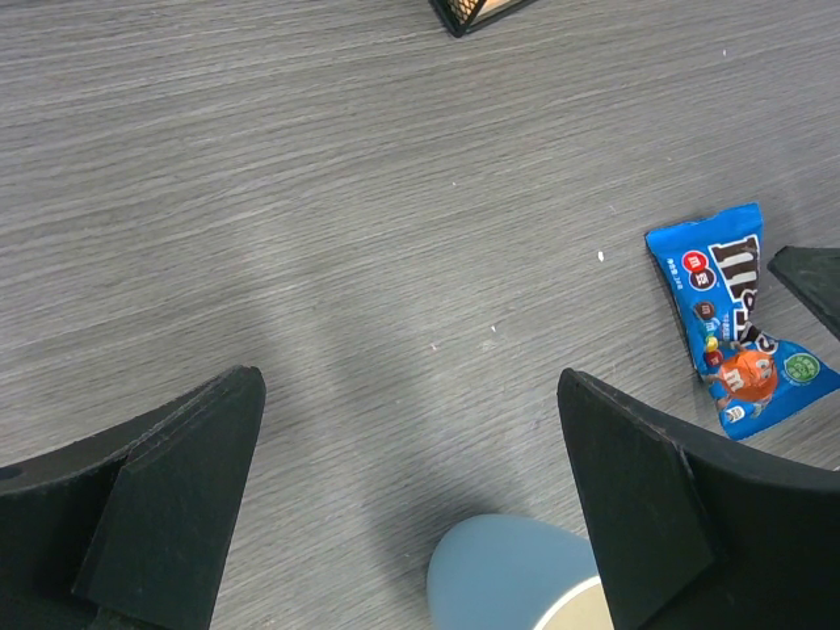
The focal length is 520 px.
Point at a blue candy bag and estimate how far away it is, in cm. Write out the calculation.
Location: (763, 379)
Edges: (698, 221), (788, 417)
Span in the image = √((788 - 698)² + (417 - 221)²) = 216 px
Physical span ≈ 12.0 cm
Distance = focal length × physical span / span in the image = 520 × 12.0 / 216 = 28.9 cm
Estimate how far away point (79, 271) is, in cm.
21.1
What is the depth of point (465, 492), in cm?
26.0
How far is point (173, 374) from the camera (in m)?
0.22
